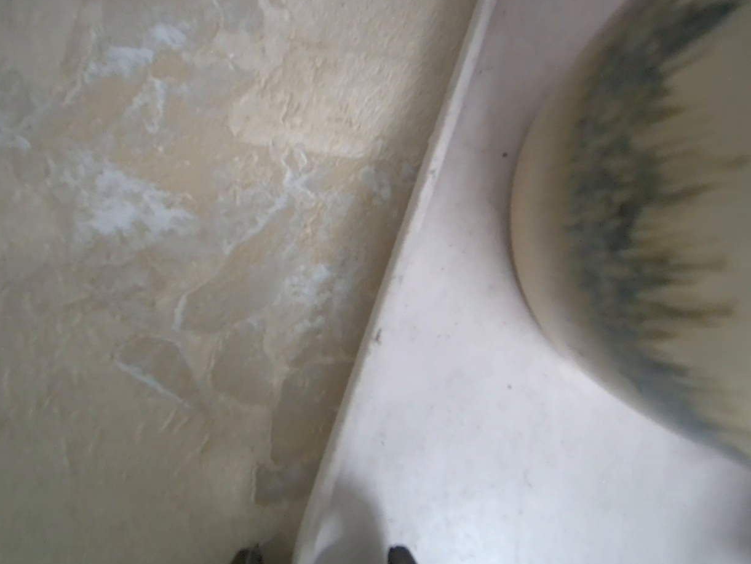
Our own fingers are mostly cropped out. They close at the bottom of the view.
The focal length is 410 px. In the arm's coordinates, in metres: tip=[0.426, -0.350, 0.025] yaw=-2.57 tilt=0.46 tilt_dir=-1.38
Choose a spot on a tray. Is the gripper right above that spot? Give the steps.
Tray: pixel (448, 385)
Where the gripper would land: (319, 526)
Error right in the picture ≈ 0.033 m
Error up in the picture ≈ 0.030 m
Picture right, in the arm's axes = (cos(yaw), sin(yaw)) = (cos(-2.57), sin(-2.57)) = (-0.841, -0.541)
Picture up, in the arm's axes = (-sin(yaw), cos(yaw)) = (0.541, -0.841)
Move = error right * picture right + error up * picture up = 0.033 * (-0.841, -0.541) + 0.030 * (0.541, -0.841) = (-0.012, -0.043) m
New position = tip + move = (0.426, -0.350) + (-0.012, -0.043) = (0.414, -0.393) m
Length of the move = sqrt((-0.012)^2 + (-0.043)^2) = 0.045 m
Lined up (within 0.02 m)? 0.045 >= 0.02, so no
